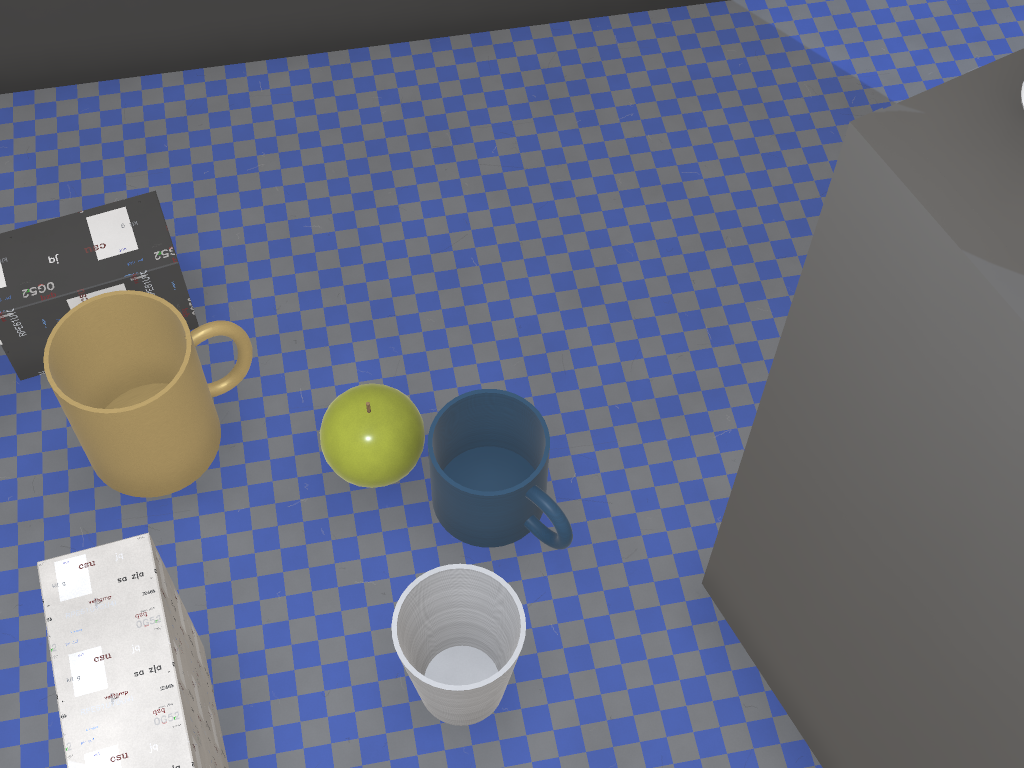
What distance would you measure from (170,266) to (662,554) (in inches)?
15.22

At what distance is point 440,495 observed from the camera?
3.001 feet

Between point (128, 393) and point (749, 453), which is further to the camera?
point (128, 393)

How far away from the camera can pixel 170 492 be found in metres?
0.96

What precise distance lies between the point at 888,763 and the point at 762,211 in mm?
469

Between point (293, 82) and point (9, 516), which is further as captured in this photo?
point (293, 82)

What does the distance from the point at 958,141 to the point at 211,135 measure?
0.72 metres

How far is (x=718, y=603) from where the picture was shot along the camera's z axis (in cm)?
92.1

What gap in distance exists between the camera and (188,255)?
106.8cm

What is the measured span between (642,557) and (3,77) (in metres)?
0.66

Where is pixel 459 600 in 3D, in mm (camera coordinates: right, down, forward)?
(-32, 132, 860)

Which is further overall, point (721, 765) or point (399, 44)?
point (399, 44)

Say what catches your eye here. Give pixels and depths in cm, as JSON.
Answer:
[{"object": "box", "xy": [82, 271], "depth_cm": 96.0}]

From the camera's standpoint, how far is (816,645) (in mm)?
800

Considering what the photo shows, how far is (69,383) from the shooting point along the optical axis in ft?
3.05

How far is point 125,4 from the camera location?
1114mm

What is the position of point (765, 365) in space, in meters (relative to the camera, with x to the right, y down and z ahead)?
(0.184, -0.013, 1.024)

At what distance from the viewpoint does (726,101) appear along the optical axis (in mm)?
1156
